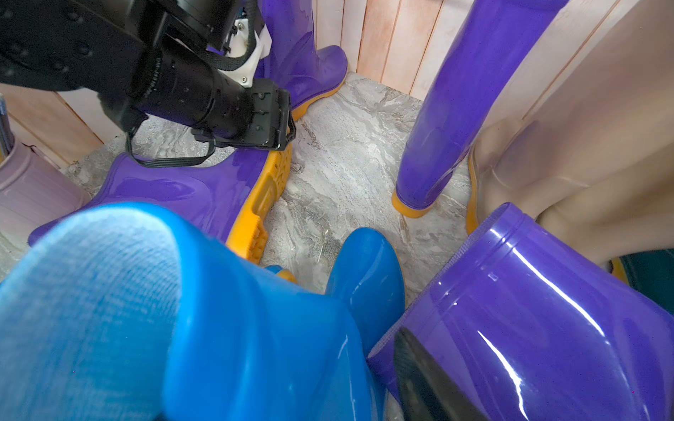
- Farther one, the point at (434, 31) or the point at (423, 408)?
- It would be the point at (434, 31).
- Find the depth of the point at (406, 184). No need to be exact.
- That's 329mm.
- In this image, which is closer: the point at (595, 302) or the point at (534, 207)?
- the point at (595, 302)
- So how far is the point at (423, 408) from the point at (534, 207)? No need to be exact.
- I'd say 304mm.
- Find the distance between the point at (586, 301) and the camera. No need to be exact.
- 144mm from the camera.
